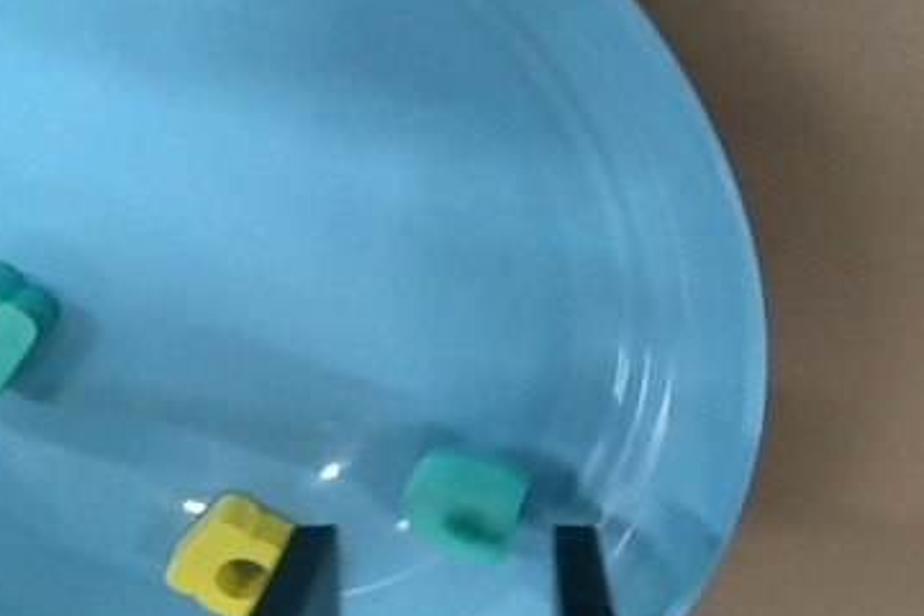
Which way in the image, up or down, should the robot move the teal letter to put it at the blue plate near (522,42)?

up

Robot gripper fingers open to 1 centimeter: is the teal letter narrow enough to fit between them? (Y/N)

N

